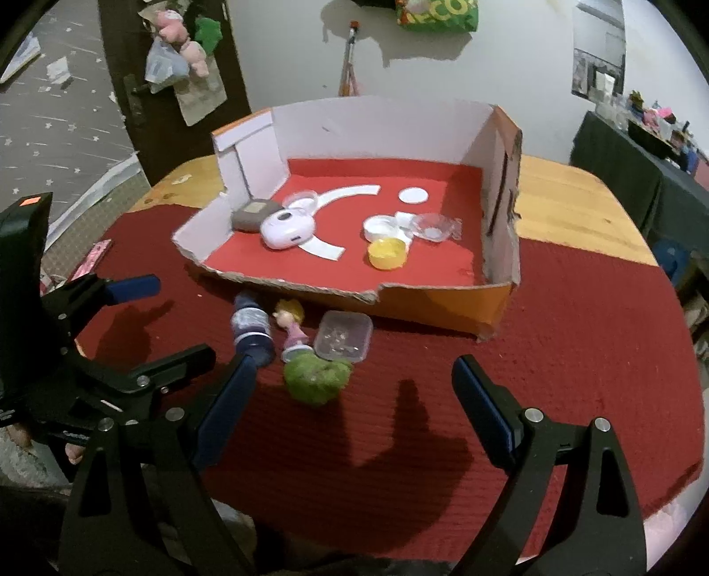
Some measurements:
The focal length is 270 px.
Input: Distance of the surface at (285, 86) relative to the surface at (258, 96)?
A) 94 millimetres B) 454 millimetres C) 994 millimetres D) 207 millimetres
Output: D)
Input: Estimate depth: the surface at (475, 387).
A) 27 millimetres B) 40 millimetres C) 59 millimetres D) 87 millimetres
Output: D)
Input: what is the distance from camera to the surface at (258, 96) minus the distance to the surface at (218, 388)
A) 1128 millimetres B) 1673 millimetres C) 2482 millimetres
Output: A)
